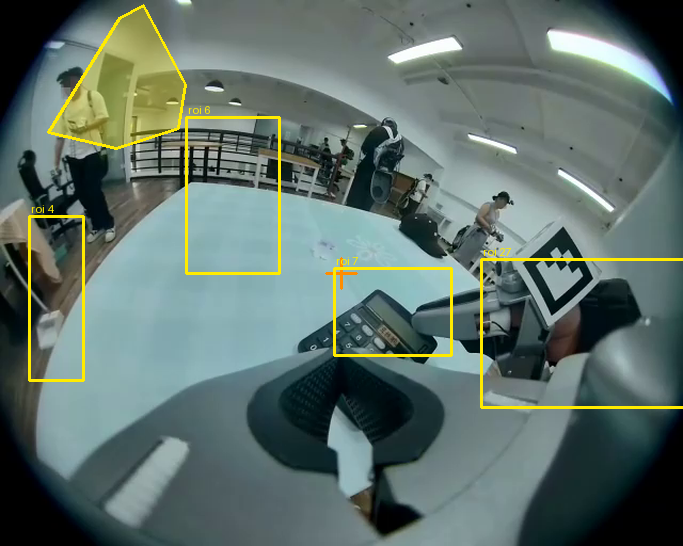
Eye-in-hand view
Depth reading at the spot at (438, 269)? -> 54.4 centimeters
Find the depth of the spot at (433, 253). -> 62.5 centimeters
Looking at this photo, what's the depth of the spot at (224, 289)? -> 19.8 centimeters
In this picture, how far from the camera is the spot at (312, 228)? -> 43.3 centimeters
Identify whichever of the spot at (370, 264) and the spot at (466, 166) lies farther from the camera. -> The spot at (466, 166)
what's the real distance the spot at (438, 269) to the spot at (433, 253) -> 10.8 centimeters
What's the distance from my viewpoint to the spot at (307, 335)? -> 19.5 centimeters
